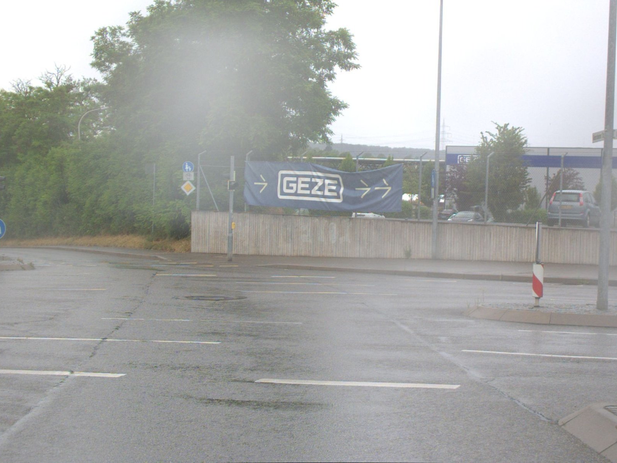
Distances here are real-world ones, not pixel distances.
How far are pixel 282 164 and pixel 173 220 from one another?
40.5 ft

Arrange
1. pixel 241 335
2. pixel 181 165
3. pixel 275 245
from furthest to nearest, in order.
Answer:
pixel 181 165, pixel 275 245, pixel 241 335

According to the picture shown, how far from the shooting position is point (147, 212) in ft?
204

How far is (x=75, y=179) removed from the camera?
80035mm

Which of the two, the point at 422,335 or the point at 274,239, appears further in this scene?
the point at 274,239

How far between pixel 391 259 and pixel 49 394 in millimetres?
29639

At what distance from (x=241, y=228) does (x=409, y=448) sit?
33.0m

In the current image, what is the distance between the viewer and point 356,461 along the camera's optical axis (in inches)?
317

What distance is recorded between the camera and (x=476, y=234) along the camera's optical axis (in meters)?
38.8

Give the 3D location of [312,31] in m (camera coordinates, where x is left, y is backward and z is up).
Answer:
(-0.16, -52.87, 7.95)

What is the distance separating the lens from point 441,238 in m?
39.8

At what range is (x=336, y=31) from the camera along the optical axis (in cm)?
5121

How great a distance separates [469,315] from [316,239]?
23510mm

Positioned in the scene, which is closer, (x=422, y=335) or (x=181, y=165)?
(x=422, y=335)

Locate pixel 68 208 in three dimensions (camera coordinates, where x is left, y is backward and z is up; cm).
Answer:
(1445, -7974, 138)

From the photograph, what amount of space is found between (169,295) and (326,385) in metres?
12.7

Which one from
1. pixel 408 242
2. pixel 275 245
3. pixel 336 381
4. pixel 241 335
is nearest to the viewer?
pixel 336 381

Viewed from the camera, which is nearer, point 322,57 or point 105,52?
point 322,57

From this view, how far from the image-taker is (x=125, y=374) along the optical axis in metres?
12.6

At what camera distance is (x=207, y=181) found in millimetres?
47522

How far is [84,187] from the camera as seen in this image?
75.9 m

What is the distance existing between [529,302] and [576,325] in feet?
7.56

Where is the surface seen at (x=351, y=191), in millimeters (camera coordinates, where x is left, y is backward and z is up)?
(-1384, -42309, 1254)
